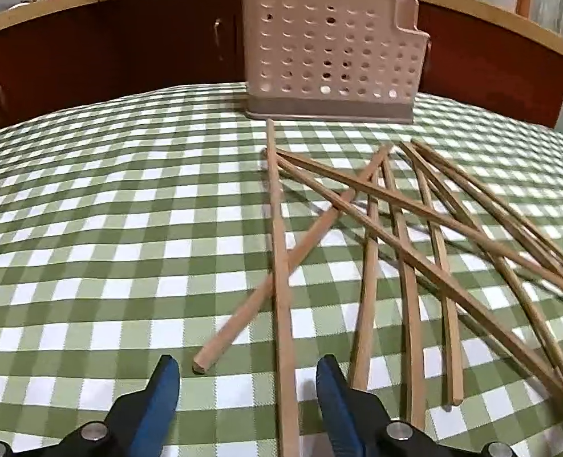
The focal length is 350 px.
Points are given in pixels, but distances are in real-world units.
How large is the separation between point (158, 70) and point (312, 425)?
0.862 meters

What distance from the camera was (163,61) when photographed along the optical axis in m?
0.751

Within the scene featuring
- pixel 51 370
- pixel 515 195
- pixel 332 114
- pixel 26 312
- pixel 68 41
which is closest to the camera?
pixel 51 370

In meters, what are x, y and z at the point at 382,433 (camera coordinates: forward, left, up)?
(0.074, -0.026, -0.049)

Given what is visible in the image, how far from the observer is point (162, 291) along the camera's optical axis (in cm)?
16.2

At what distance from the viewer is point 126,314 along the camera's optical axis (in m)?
0.149

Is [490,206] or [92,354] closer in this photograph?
[92,354]

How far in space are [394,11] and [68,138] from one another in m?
0.350

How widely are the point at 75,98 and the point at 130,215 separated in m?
0.687

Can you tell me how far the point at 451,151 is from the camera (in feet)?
1.054

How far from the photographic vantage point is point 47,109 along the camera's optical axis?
2.001 feet

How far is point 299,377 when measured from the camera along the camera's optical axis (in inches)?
5.22

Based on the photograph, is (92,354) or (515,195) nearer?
(92,354)

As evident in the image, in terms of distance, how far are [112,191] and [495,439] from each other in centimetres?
27.0

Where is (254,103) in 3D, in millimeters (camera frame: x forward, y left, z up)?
(332, 25, 124)

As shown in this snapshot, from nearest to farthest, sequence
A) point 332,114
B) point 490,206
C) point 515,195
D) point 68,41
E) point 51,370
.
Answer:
point 51,370
point 490,206
point 515,195
point 332,114
point 68,41

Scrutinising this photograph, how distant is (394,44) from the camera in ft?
0.985

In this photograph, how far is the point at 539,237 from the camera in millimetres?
213

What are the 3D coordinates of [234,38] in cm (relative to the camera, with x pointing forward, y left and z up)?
(68.7, 9.2, 42.1)

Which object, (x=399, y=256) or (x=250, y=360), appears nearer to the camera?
(x=250, y=360)

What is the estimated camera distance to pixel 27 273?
0.163 meters

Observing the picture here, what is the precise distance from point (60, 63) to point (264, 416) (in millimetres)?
825

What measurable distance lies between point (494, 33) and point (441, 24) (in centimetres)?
11.4
